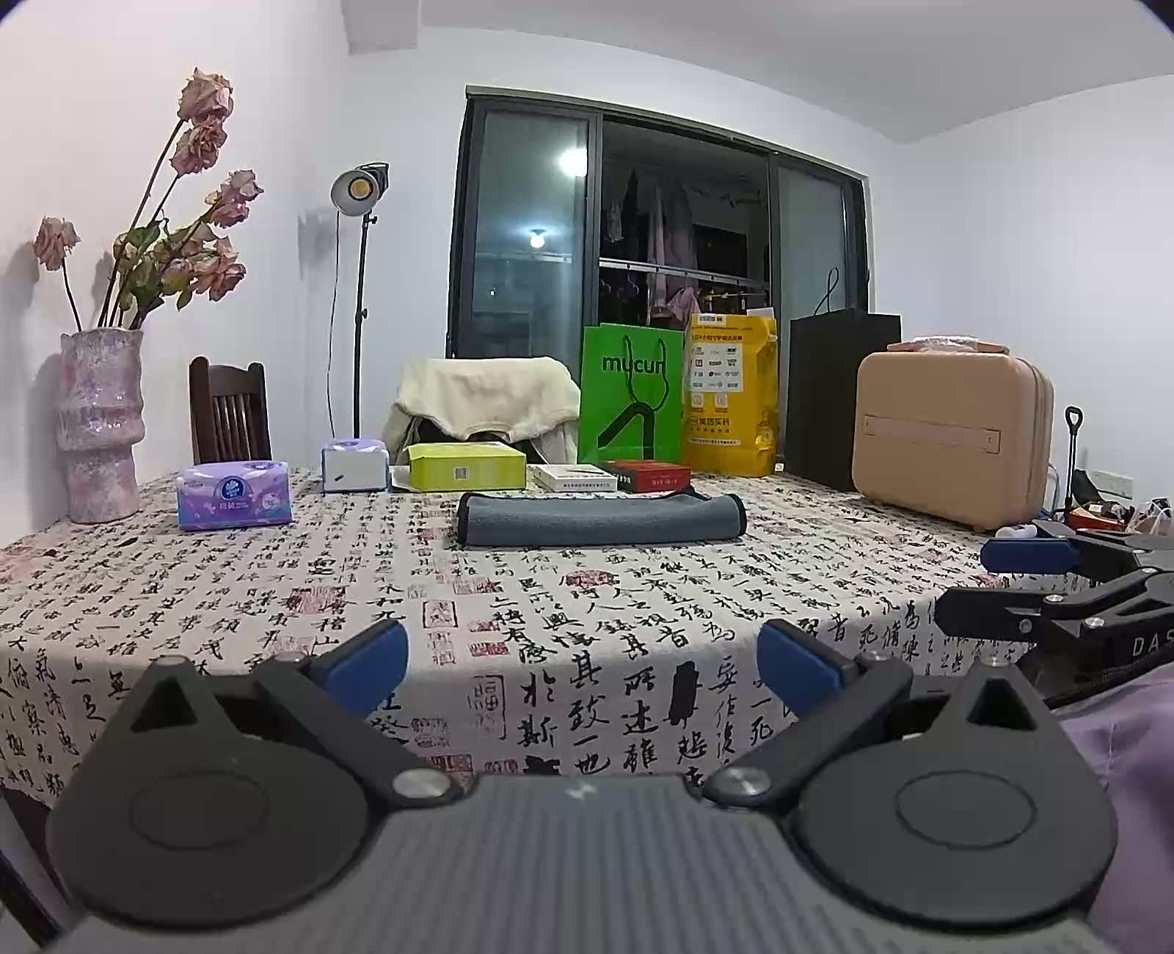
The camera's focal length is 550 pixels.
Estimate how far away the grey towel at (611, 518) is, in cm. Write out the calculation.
Physical span ≈ 29.3 cm
Endpoints: (458, 521), (744, 517)
Apparent span = √((744 − 458)² + (521 − 517)²) = 286 px
Distance from the camera = focal length × physical span ÷ apparent span = 550 × 29.3 ÷ 286 = 56.3 cm
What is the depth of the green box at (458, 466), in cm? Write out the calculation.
Physical span ≈ 17.1 cm
Endpoints: (410, 468), (525, 465)
Apparent span = √((525 − 410)² + (468 − 465)²) = 115 px
Distance from the camera = focal length × physical span ÷ apparent span = 550 × 17.1 ÷ 115 = 81.8 cm
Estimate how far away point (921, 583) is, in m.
0.424
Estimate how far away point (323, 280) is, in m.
1.859
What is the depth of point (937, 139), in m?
2.437
